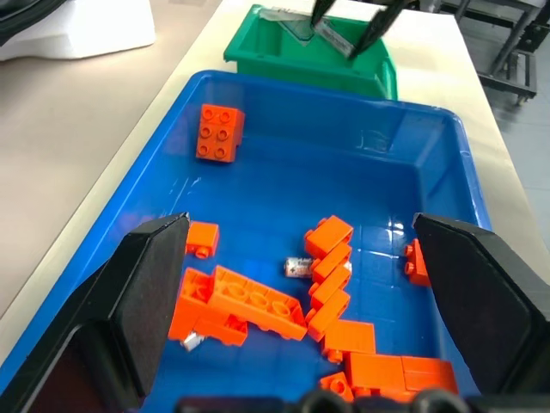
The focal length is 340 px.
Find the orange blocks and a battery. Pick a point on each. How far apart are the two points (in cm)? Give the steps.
Orange blocks: pixel (249, 300), depth ≈ 19.2 cm
Battery: pixel (300, 266), depth ≈ 22.7 cm
Difference in the image plane ≈ 3.4 cm
Depth difference = 22.7 - 19.2 = 3.5 cm
Distance = √(difference in the image plane² + depth difference²) = √(3.4² + 3.5²) = 4.9 cm
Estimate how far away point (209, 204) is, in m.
0.270
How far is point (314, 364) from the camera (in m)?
0.199
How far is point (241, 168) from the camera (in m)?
0.298
